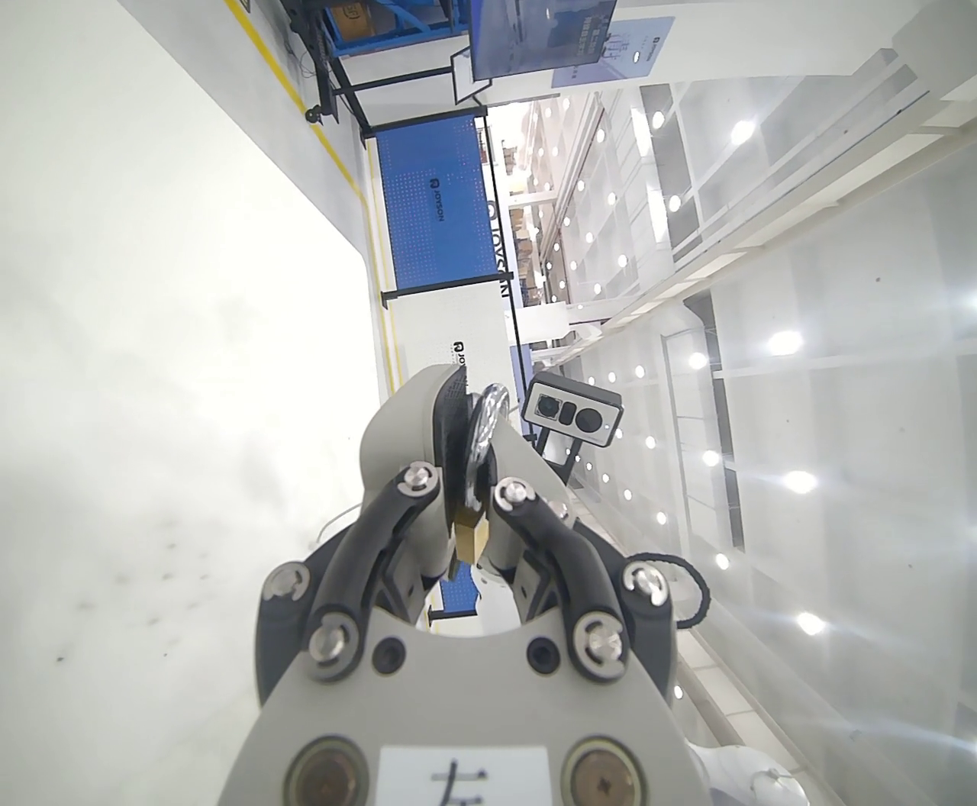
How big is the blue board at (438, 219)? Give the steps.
Actual size: about 129.3 cm
Edges: (424, 122), (447, 281)
Size in the image = sqrt((447 - 424)^2 + (281 - 122)^2) = 161 px
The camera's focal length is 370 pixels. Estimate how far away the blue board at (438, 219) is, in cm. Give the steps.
Depth = focal length * actual size / size in the image = 370 * 129.3 / 161 = 297.1 cm
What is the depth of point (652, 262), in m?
6.867
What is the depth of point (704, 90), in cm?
526.9
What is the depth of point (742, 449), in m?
5.910
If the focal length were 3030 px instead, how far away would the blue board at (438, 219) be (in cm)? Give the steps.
Depth = focal length * actual size / size in the image = 3030 * 129.3 / 161 = 2433.4 cm
